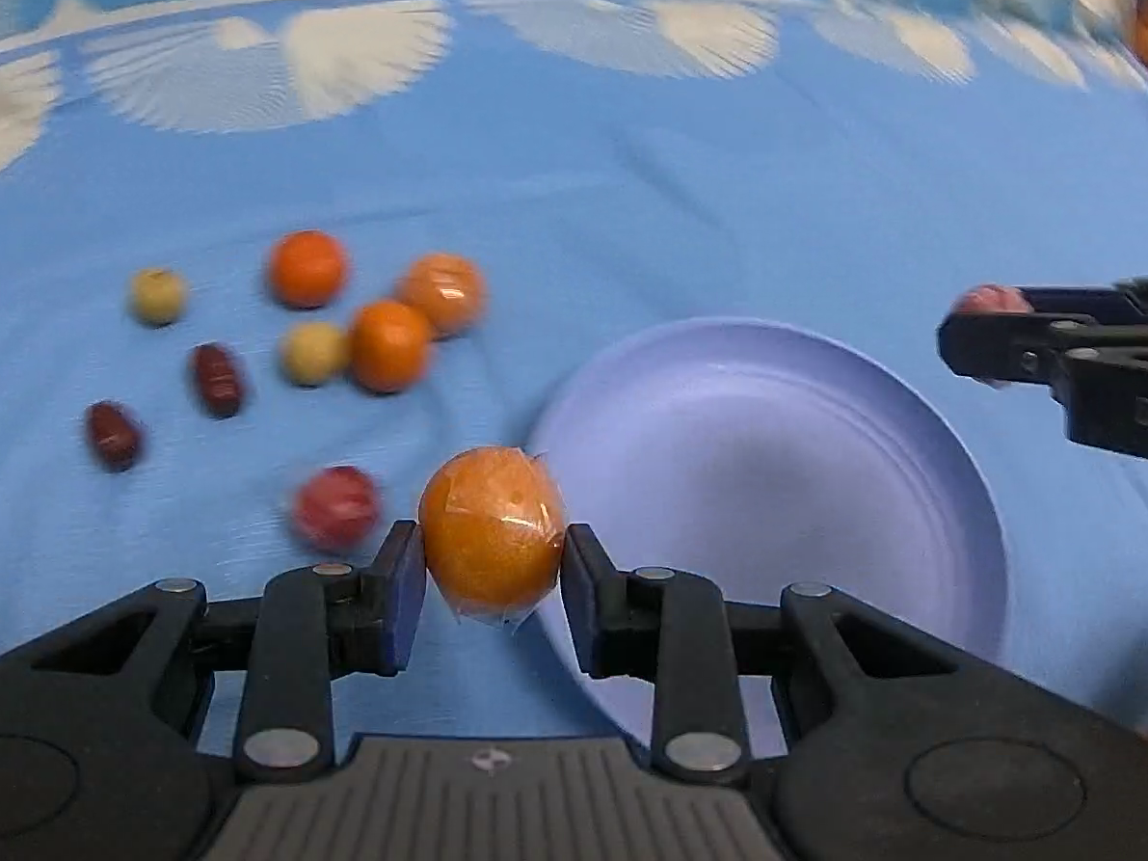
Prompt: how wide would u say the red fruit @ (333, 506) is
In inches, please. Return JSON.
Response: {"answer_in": 1.3}

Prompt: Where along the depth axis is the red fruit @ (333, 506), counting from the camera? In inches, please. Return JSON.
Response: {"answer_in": 9.6}

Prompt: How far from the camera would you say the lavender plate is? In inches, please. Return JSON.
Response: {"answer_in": 11.4}

